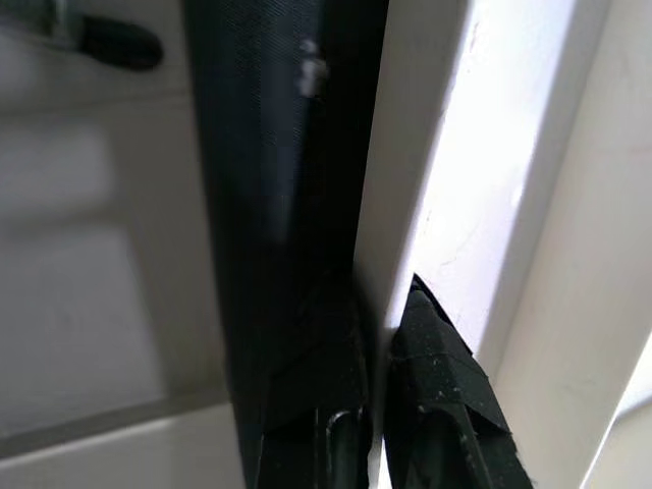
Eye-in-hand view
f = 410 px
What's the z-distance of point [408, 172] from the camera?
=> 6.5 centimetres
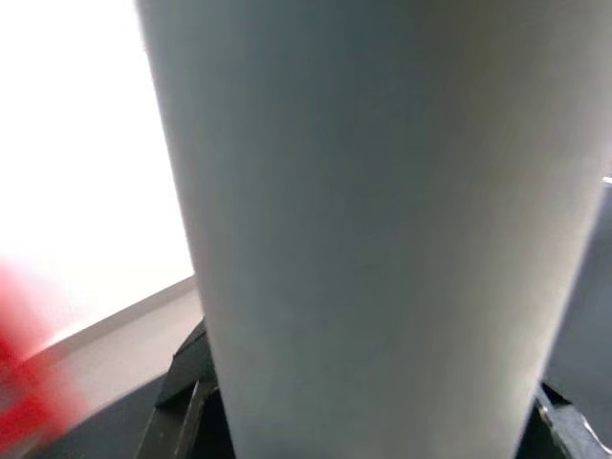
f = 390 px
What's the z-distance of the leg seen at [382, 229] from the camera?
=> 4.5 centimetres
